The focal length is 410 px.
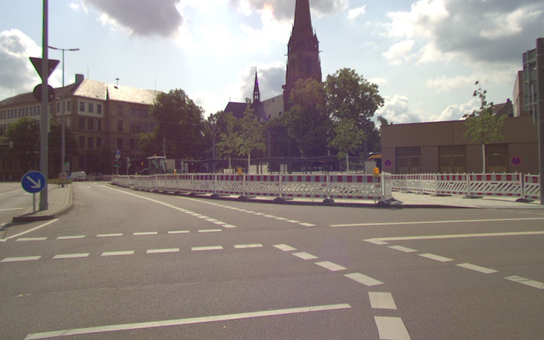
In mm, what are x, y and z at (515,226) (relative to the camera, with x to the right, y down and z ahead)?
(5512, 1233, 9313)

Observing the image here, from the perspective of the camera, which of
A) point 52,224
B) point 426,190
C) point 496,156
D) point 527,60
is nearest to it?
point 52,224

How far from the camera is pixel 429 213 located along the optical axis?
1253 cm

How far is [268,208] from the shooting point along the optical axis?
576 inches

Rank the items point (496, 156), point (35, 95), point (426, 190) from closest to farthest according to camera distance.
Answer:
point (35, 95), point (426, 190), point (496, 156)

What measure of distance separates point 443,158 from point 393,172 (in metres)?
3.65

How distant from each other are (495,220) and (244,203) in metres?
10.2

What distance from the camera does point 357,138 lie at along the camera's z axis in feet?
81.6

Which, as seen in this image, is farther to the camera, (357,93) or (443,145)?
(357,93)

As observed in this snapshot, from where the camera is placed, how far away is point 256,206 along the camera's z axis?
53.1ft

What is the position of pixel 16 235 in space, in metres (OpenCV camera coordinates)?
(-5.21, 1.29, 8.39)

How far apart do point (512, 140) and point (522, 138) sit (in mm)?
582

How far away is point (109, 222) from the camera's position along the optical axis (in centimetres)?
1044

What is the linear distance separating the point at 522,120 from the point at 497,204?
46.8 feet

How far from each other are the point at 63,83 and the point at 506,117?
3488 cm

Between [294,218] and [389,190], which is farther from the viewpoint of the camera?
[389,190]

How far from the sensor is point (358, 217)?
11.4 m

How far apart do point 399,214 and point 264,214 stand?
408 centimetres

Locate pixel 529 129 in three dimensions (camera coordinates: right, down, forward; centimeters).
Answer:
(1679, -256, 2647)

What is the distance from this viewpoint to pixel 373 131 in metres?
77.5

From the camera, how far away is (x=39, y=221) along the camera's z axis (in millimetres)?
10757

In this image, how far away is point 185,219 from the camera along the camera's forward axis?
1105 cm

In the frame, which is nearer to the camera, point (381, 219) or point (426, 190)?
point (381, 219)
